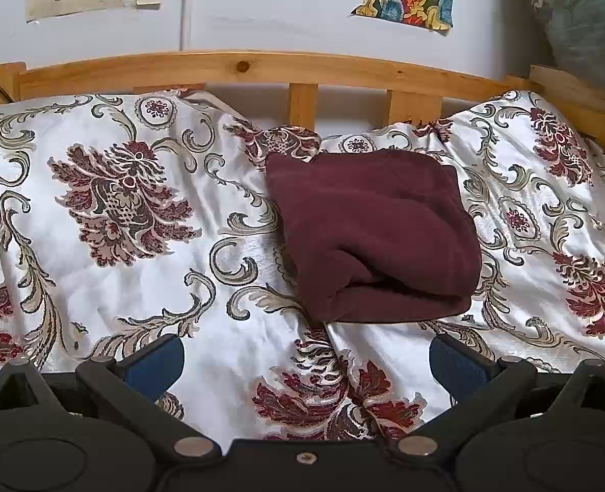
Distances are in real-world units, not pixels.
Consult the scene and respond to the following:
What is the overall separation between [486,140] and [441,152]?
0.350 ft

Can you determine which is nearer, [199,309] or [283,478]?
[283,478]

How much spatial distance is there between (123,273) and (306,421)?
0.190 meters

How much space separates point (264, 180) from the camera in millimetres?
513

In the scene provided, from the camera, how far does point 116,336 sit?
0.241 meters

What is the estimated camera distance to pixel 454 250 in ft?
1.053

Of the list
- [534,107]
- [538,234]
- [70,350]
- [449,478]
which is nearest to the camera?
[449,478]

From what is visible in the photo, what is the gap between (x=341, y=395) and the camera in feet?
0.809

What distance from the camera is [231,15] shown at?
568 millimetres

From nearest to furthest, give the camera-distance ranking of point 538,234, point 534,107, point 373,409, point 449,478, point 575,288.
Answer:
point 449,478 < point 373,409 < point 575,288 < point 538,234 < point 534,107

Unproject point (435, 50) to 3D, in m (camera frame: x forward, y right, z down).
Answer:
(0.694, 0.277, -0.410)

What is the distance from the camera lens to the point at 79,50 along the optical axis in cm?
51.0

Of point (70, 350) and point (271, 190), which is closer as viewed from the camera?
point (70, 350)

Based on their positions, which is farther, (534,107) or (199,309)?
(534,107)

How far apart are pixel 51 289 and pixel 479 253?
358 mm

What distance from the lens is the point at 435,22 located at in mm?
664

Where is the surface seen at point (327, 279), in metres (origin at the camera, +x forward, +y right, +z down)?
(0.284, 0.019, 0.025)

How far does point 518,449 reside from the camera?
0.052 m

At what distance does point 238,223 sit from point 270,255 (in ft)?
0.222

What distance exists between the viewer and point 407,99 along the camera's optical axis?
65.8 cm

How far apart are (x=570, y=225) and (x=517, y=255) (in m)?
0.122

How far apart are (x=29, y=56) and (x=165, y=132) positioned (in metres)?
0.348

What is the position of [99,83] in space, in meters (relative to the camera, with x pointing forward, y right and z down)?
(0.497, -0.317, -0.252)
